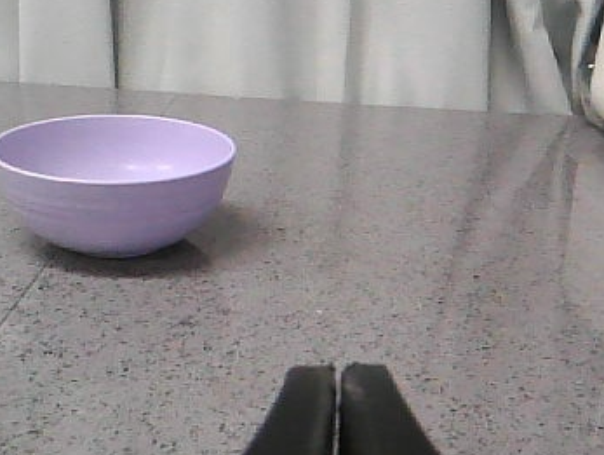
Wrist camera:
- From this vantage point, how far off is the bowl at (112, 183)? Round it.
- Around 43 centimeters.
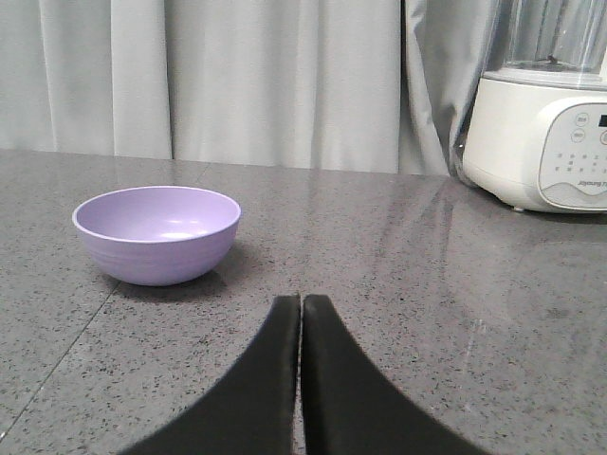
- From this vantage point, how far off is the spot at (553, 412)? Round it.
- Around 28 centimeters.
